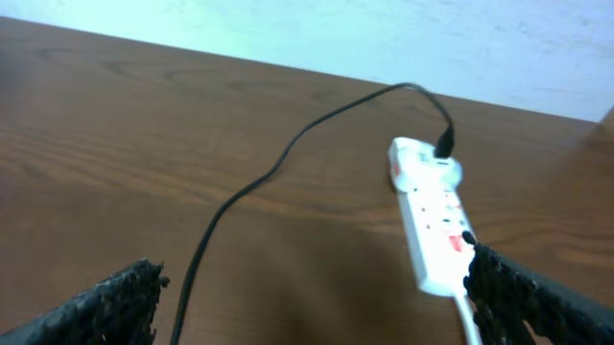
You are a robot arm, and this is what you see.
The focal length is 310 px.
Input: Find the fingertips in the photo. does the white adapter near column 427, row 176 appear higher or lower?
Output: higher
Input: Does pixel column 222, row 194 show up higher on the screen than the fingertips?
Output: yes
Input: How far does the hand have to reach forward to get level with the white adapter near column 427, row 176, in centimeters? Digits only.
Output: 22.1
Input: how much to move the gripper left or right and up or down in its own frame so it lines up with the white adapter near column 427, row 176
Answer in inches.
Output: right by 5.0, down by 2.7
